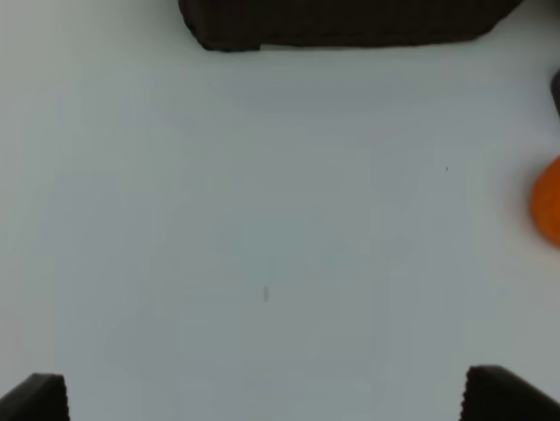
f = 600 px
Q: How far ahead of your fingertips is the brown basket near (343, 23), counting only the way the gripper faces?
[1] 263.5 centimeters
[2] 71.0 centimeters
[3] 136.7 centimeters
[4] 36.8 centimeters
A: 4
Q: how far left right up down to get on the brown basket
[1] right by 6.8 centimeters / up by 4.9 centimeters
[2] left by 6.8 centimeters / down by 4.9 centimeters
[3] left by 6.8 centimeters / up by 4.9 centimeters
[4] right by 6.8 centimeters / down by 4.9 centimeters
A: 1
